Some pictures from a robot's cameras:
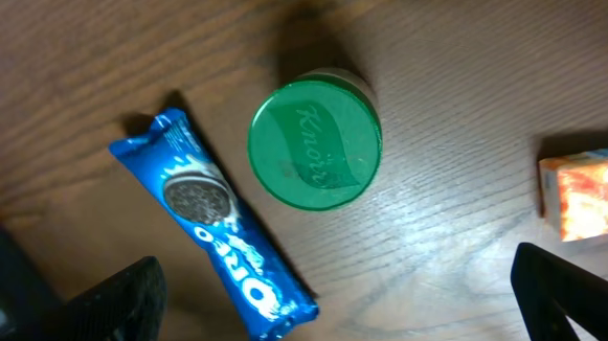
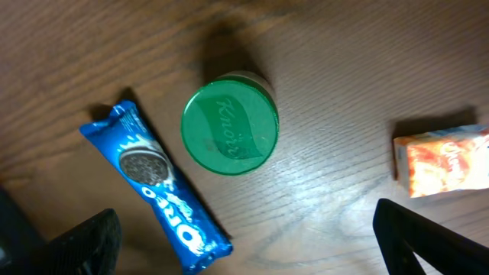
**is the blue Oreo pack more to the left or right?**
left

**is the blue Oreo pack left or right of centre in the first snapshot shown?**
left

